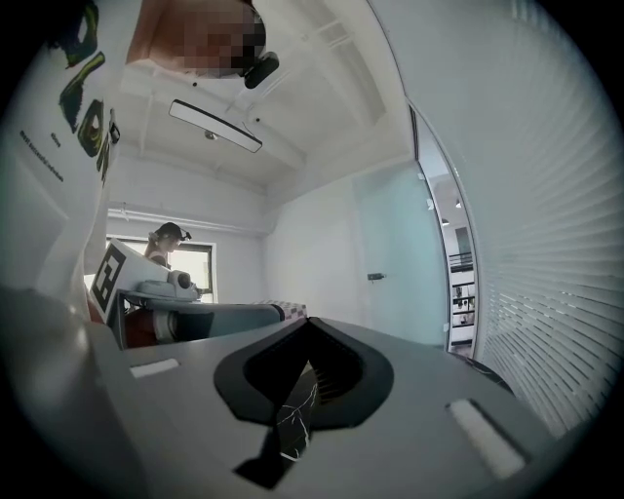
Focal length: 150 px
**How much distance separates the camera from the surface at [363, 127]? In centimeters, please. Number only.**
209.6

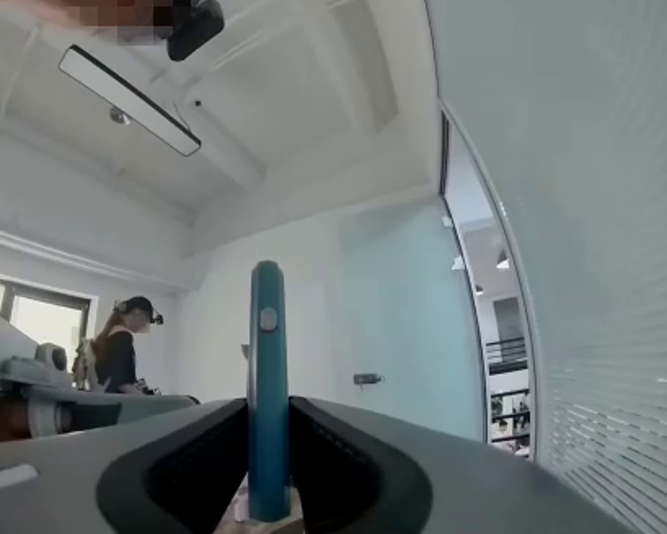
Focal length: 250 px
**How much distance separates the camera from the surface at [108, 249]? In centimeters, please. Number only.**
198.6

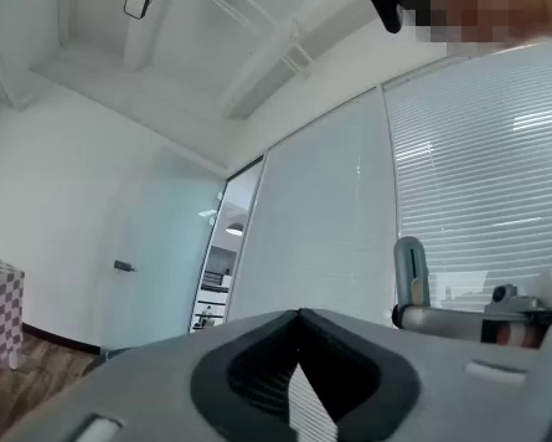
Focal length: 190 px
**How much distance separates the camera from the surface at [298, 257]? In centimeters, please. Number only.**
99.3

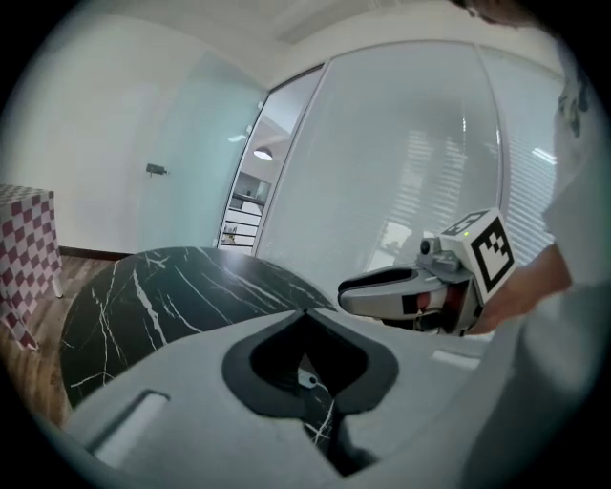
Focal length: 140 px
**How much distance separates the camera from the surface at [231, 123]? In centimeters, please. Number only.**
124.4

